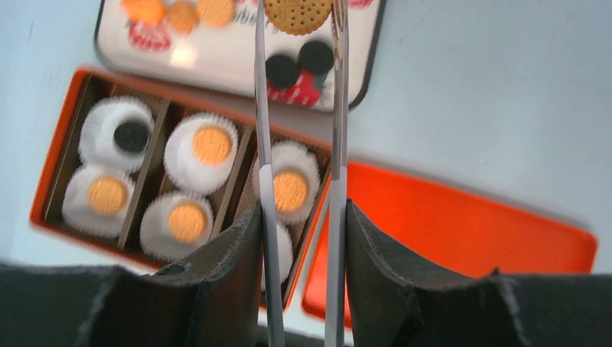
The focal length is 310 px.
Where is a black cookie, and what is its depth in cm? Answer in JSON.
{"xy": [132, 136], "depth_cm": 39.5}
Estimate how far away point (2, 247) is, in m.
0.418
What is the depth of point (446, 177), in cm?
38.9
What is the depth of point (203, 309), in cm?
5.2
